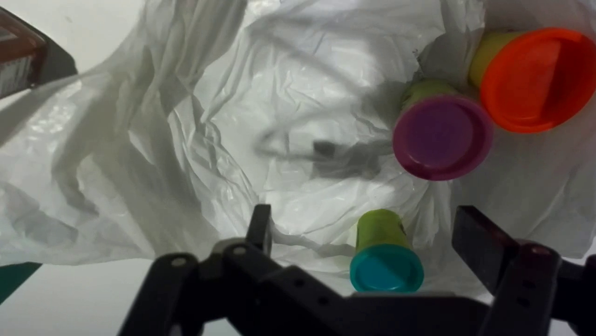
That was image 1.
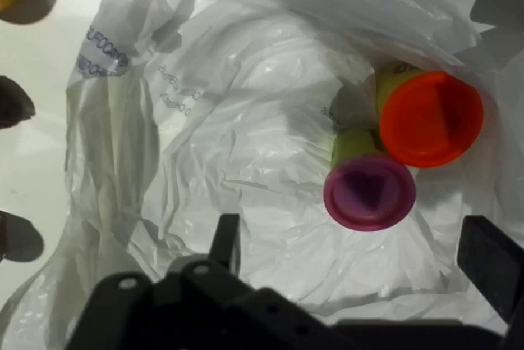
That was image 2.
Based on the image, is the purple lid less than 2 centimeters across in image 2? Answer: No
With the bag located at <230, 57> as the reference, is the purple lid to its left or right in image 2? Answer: Right
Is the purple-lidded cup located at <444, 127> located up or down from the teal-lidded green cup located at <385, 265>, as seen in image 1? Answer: Up
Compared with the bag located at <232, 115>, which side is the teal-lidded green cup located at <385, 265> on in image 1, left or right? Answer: Right
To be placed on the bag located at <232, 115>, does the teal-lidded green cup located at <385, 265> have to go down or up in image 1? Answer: Up
